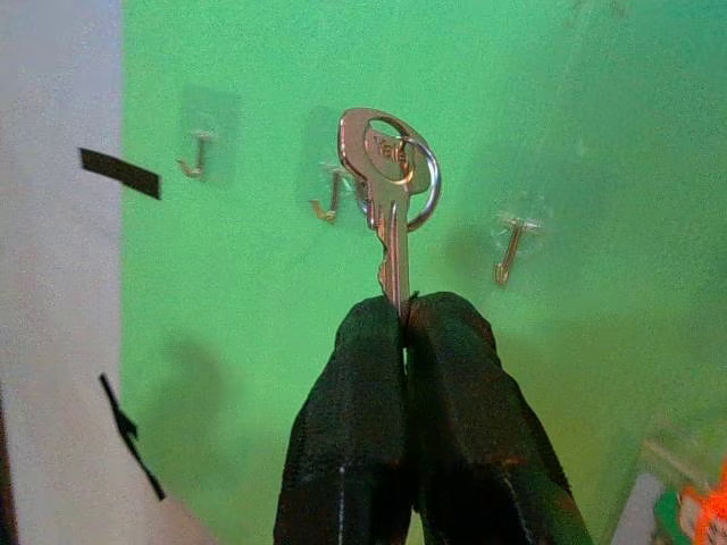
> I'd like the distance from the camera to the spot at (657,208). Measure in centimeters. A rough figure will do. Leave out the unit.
16
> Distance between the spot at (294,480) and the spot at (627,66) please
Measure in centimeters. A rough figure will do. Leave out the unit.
16
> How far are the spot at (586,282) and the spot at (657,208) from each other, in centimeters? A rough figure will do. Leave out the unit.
3
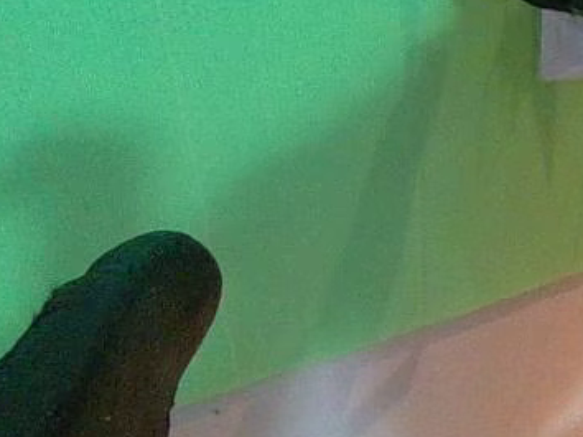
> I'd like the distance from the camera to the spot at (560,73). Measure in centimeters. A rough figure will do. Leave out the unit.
37
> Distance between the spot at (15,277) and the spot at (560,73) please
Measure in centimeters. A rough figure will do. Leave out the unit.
31
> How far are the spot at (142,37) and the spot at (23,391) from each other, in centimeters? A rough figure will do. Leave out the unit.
25
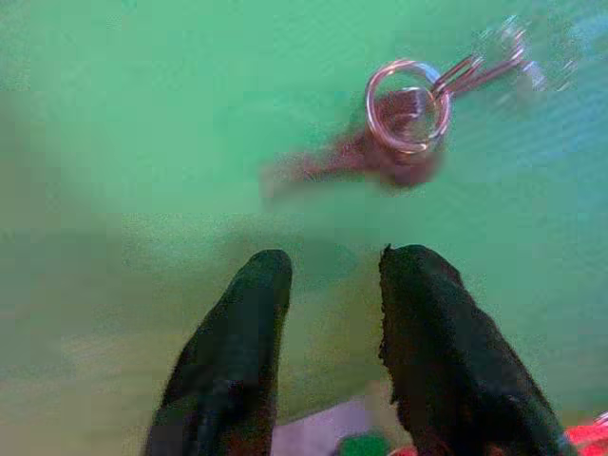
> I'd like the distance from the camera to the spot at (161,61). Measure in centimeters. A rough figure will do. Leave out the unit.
13
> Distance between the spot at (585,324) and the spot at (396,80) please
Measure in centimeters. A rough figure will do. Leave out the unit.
8
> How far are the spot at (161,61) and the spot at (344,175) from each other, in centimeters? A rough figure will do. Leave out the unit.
7
